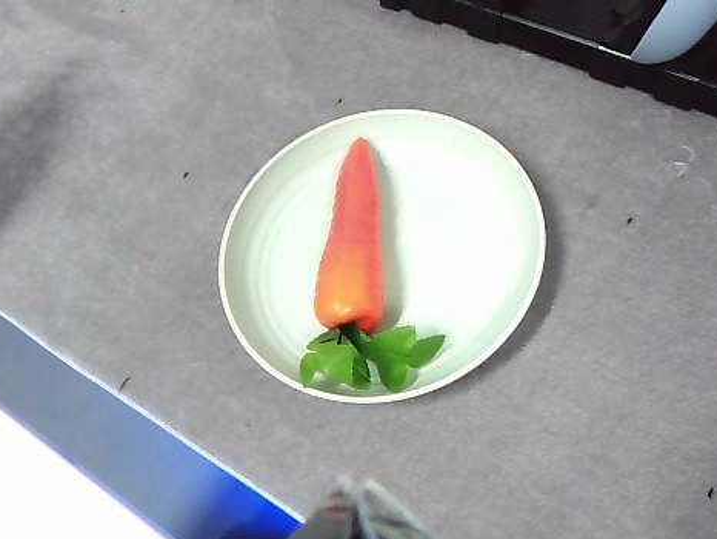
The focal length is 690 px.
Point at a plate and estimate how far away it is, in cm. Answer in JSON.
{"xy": [462, 214], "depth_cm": 43.4}
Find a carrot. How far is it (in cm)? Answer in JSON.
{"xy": [350, 276], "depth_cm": 39.3}
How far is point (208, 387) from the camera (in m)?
0.431
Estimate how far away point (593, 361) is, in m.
0.391
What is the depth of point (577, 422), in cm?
38.2
